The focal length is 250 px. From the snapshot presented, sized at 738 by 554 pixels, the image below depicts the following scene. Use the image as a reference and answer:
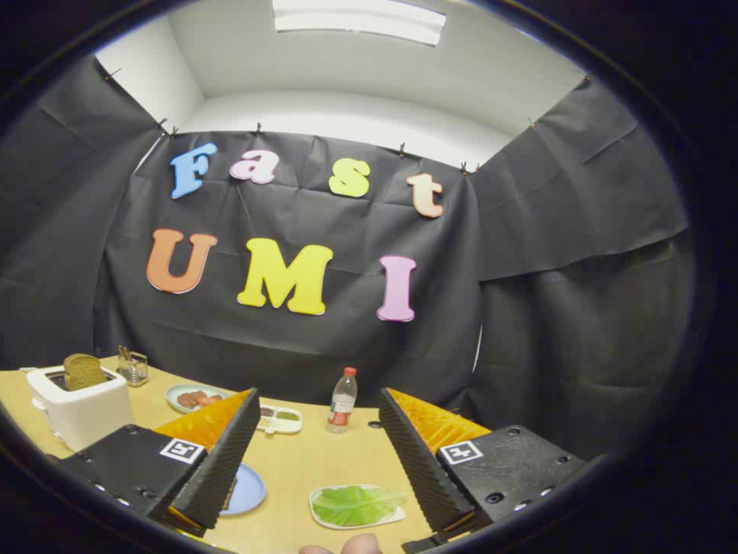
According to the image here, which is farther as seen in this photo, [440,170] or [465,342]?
[440,170]

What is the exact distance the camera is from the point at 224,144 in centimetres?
93.5

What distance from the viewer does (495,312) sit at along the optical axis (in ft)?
3.284

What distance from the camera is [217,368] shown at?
78.5cm

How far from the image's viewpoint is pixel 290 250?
971 mm

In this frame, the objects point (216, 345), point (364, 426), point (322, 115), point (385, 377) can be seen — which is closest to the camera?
point (364, 426)

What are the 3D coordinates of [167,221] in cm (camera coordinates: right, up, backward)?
(-88.6, 29.6, -81.2)

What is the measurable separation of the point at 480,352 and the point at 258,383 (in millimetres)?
985

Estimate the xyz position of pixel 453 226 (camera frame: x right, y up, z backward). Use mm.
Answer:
(422, 281, -1153)

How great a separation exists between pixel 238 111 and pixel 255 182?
2.622 ft

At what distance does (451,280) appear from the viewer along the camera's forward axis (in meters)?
1.100

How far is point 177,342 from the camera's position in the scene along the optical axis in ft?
2.450

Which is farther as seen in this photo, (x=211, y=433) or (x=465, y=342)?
(x=465, y=342)

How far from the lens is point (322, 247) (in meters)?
1.011

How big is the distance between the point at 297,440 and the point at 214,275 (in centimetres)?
77.4

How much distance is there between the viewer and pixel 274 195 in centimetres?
98.2

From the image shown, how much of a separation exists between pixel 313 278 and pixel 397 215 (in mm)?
511

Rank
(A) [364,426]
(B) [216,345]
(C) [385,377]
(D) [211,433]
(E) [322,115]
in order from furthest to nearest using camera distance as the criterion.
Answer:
(E) [322,115] → (C) [385,377] → (B) [216,345] → (A) [364,426] → (D) [211,433]

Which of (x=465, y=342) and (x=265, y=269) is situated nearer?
(x=265, y=269)

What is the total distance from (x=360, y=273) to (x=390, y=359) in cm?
44.0

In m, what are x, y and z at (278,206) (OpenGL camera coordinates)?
(-0.381, 0.353, -0.981)

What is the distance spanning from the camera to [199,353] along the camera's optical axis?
774mm

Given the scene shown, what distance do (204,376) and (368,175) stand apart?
1.281m
